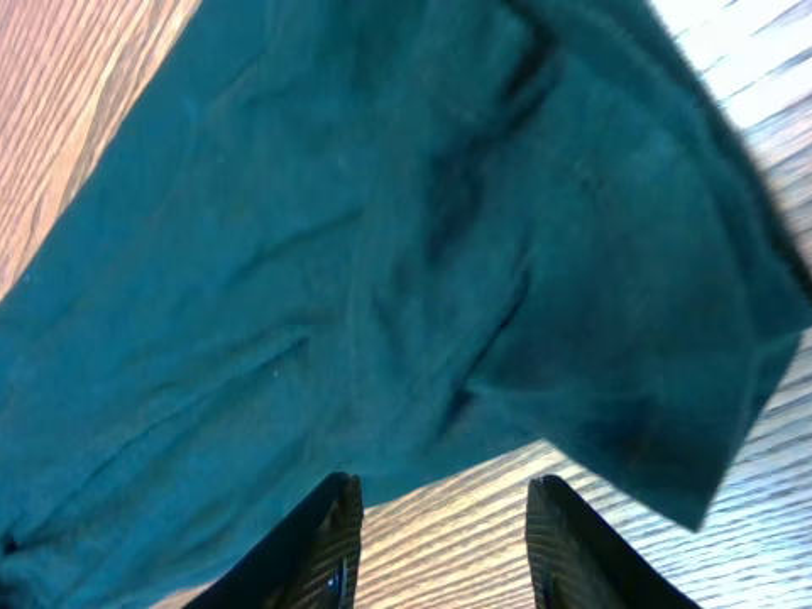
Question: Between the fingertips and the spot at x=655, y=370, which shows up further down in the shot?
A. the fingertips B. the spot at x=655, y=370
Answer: A.

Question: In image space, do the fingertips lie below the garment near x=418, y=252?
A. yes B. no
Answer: A.

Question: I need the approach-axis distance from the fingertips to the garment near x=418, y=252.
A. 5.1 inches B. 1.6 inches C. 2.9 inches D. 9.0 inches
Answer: C.

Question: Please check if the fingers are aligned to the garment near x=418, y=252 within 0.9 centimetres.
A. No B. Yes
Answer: A.

